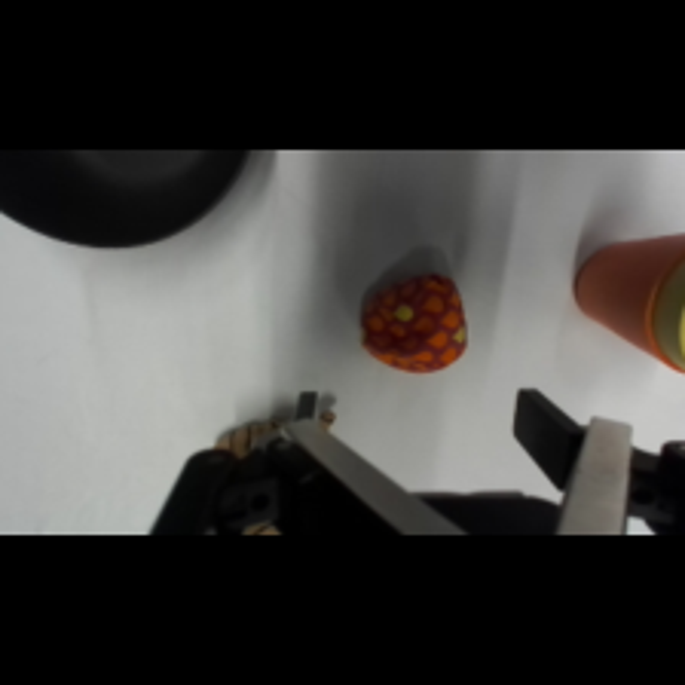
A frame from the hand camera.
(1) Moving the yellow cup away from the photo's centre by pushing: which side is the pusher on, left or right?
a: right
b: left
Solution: b
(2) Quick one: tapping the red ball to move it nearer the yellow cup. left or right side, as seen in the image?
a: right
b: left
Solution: b
